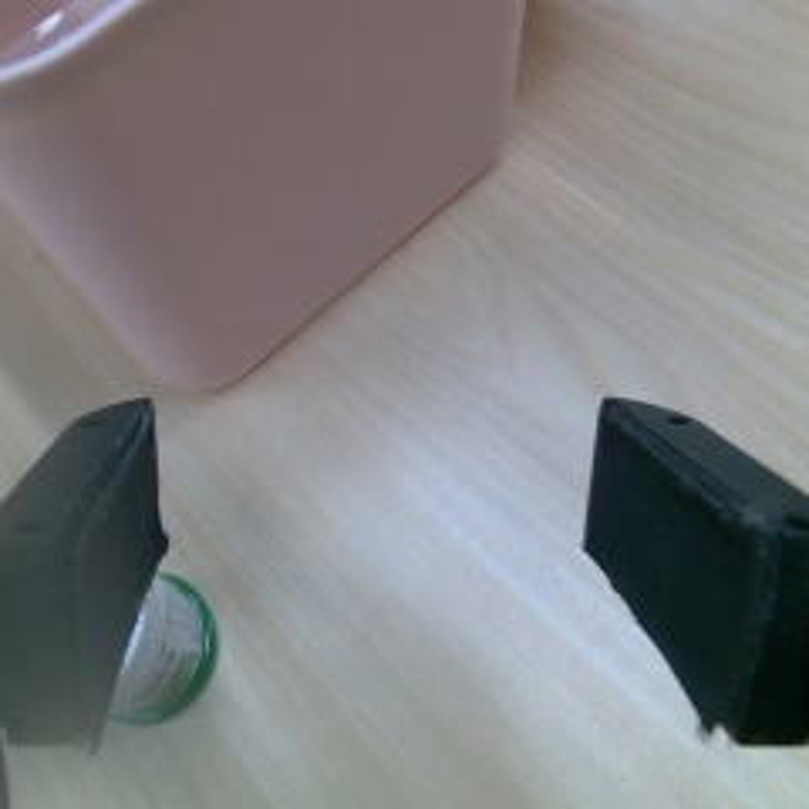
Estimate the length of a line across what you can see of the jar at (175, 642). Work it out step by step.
Physical span ≈ 3.6 cm
Edges: (148, 724), (194, 587)
Span in the image = √((194 - 148)² + (724 - 587)²) = 145 px
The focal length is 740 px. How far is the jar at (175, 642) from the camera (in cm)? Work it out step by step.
Depth = focal length · physical span / span in the image = 740 · 3.6 / 145 = 18.4 cm
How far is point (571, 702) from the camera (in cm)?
17.9
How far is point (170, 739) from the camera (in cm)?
19.1
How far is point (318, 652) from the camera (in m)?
0.194
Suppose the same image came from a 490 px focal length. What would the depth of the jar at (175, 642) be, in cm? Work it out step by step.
Depth = focal length · physical span / span in the image = 490 · 3.6 / 145 = 12.2 cm
